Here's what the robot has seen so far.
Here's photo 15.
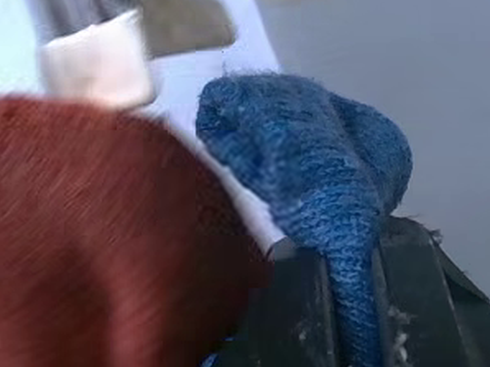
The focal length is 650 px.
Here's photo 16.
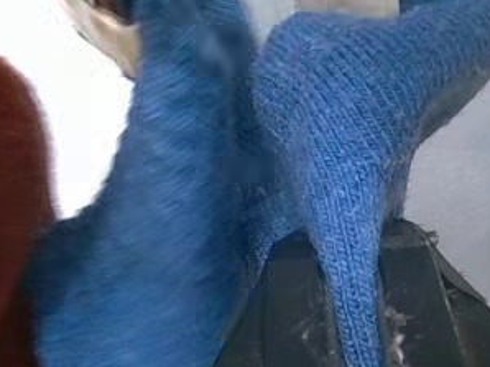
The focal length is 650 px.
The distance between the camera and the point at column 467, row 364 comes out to 6.5 centimetres.
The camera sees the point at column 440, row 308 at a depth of 7.0 centimetres.
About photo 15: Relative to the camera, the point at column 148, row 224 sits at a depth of 10.9 centimetres.
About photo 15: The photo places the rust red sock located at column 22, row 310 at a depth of 11.1 centimetres.
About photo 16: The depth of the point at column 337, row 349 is 7.0 centimetres.
